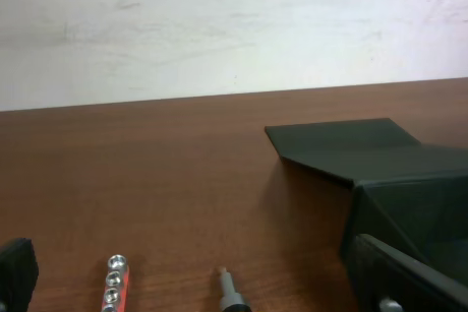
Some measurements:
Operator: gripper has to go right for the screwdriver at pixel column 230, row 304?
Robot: yes
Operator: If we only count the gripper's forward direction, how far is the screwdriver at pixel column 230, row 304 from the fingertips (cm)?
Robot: 9
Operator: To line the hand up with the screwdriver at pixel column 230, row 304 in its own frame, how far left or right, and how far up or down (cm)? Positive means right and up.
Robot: [3, -14]
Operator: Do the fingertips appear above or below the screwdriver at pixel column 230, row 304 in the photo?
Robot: above
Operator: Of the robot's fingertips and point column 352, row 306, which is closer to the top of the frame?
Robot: the robot's fingertips
